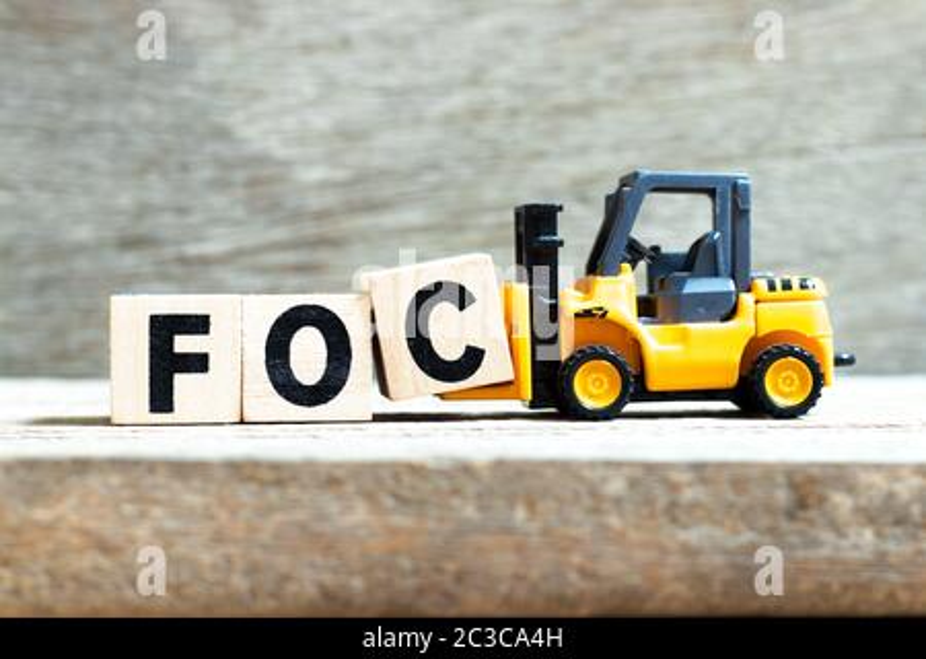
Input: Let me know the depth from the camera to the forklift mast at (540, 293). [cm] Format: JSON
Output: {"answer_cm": 25.2}
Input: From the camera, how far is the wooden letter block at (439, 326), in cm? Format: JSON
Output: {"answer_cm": 24.6}
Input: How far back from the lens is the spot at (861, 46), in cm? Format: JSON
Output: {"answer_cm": 31.5}
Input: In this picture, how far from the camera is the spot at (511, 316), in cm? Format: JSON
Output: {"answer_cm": 25.0}
